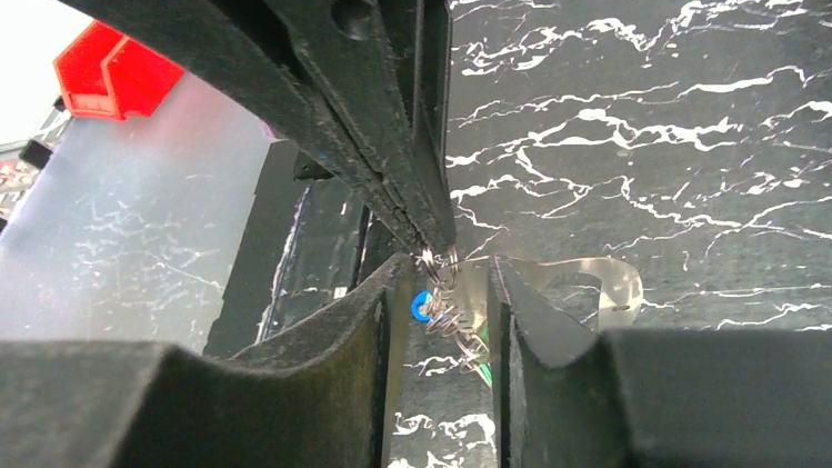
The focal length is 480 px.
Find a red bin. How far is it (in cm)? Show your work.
Pixel: (119, 78)
Endpoints: (61, 53), (156, 107)
Span in pixels = sqrt((156 - 61)**2 + (107 - 53)**2) = 109 px
Physical span ~ 14.0 cm
Depth = focal length * physical span / span in pixels = 480 * 14.0 / 109 = 61.7 cm
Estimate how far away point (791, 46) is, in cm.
36.0
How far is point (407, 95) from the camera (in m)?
0.13
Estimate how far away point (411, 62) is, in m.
0.13
